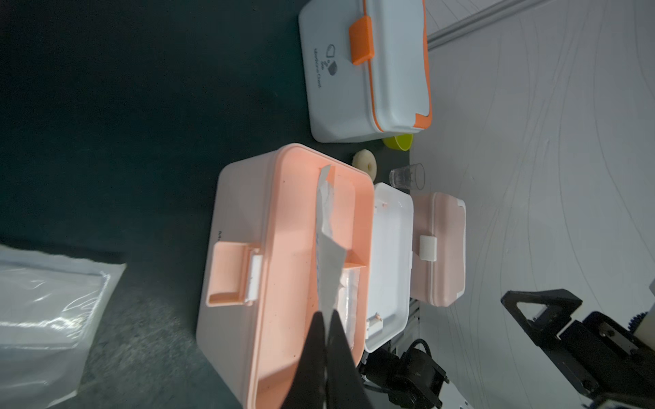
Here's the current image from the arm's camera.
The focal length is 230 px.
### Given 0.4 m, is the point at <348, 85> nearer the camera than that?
Yes

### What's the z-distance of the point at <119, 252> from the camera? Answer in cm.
21.1 cm

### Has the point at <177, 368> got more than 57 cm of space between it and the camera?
No

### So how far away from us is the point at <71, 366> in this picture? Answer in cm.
18.7 cm

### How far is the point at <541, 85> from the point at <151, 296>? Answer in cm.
83.1 cm

